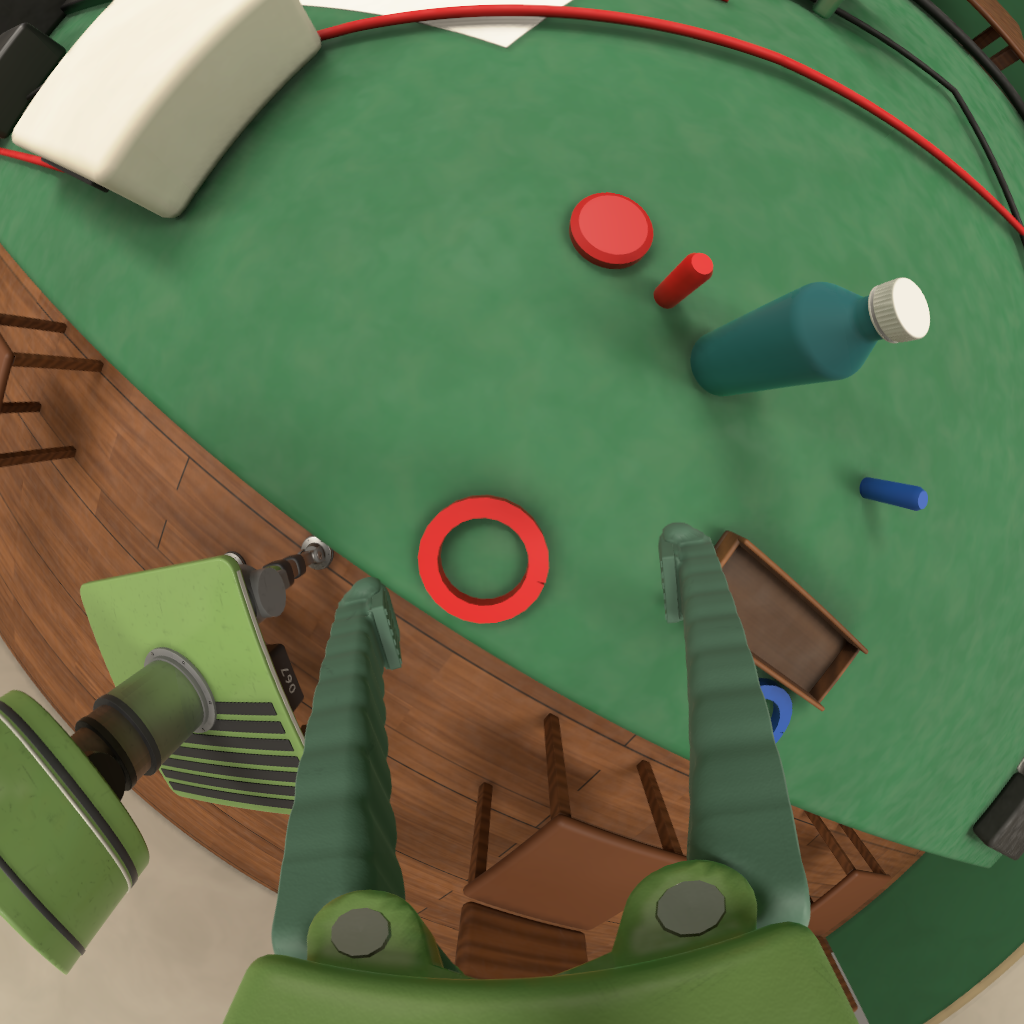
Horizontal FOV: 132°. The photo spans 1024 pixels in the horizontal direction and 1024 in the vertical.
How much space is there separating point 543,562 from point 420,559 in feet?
0.326

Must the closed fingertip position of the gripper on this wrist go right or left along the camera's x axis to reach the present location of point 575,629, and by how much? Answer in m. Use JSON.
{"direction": "right", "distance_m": 0.049}

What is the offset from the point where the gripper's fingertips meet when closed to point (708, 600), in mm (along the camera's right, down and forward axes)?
(59, -10, -93)

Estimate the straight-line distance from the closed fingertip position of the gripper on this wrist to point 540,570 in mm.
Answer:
126

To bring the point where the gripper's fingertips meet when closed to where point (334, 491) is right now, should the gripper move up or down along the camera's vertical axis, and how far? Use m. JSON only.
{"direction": "up", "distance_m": 0.057}

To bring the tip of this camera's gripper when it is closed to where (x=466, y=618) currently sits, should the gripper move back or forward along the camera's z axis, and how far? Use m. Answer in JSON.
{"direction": "forward", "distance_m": 0.133}

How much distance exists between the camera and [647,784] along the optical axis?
1147mm

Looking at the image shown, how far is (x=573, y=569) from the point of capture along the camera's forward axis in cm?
37.1

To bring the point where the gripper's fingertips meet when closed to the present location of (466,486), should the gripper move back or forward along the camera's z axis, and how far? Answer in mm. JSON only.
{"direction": "forward", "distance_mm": 130}

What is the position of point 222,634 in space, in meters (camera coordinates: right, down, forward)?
(-0.507, 0.214, 0.647)

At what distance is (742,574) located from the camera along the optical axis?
361 millimetres

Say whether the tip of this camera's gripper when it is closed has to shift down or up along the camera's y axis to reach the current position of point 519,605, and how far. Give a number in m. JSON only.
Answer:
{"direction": "down", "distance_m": 0.037}

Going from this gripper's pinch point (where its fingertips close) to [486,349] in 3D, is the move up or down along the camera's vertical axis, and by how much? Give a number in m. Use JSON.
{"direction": "up", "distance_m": 0.170}

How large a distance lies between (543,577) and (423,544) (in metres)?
0.100

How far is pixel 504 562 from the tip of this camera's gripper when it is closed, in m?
0.141

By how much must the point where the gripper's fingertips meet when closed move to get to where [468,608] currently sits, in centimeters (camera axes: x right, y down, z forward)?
(-4.3, 4.0, 13.1)

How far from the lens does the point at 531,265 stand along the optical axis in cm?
32.7

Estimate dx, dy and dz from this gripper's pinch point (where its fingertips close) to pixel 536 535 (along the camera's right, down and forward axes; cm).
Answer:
(1.2, -2.1, 11.9)

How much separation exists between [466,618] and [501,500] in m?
0.103

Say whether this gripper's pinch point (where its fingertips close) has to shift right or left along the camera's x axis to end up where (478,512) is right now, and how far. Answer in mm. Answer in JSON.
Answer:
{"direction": "left", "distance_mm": 33}
